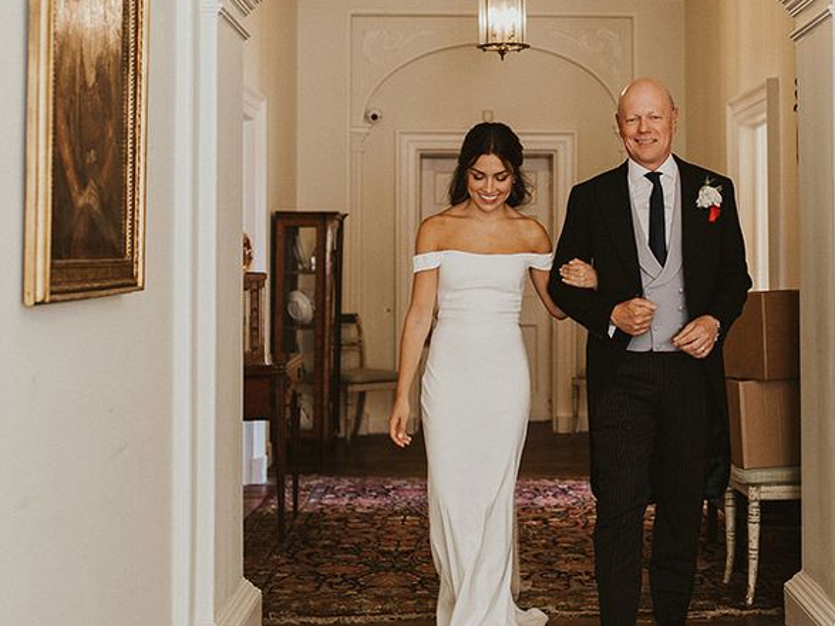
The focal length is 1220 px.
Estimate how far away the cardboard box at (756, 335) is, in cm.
427.7
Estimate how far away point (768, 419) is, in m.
4.309
